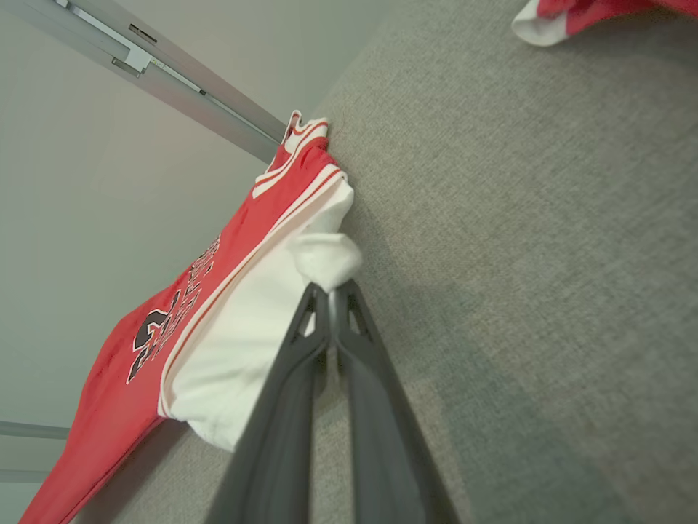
Question: Estimate how far from the lens point <635, 89> is. Report lengths in centimeters.
Answer: 11.3 centimetres

Question: Measure the straight-line distance from point <231, 22> to point <635, 89>. Report lengths in centimeters.
Answer: 49.4 centimetres

Question: What's the range from the camera to point <21, 486> (centimeters)?
Answer: 71.8 centimetres

Question: Estimate the distance that separates point <17, 495> and point <150, 243>. Report lengths in centimeters.
Answer: 67.2 centimetres

Question: How far is point <17, 495> from me, looking through this camera (centimeters)?
Answer: 70.1 centimetres

Question: Seen from the camera, which is farther off, point <374, 231> or point <150, 243>?
Answer: Point <150, 243>

Question: From where this photo was taken, how far away is point <70, 243> (centimeters)?
Answer: 55.8 centimetres

